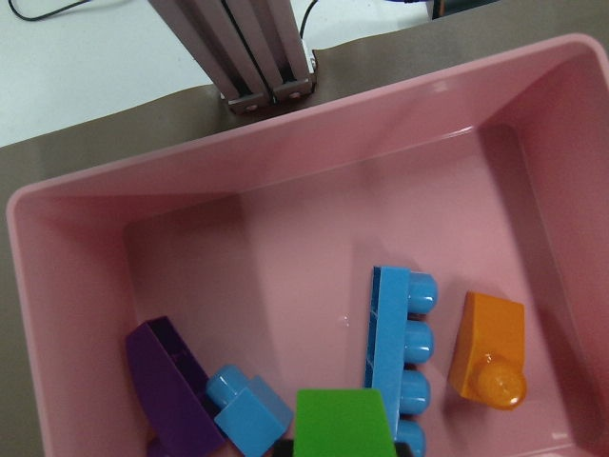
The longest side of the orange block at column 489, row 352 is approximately 7cm.
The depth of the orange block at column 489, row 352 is 26cm.
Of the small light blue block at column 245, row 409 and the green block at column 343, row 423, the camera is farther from the small light blue block.
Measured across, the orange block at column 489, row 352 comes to 4cm.
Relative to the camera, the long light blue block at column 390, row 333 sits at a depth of 28cm.
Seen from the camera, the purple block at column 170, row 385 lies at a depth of 29cm.
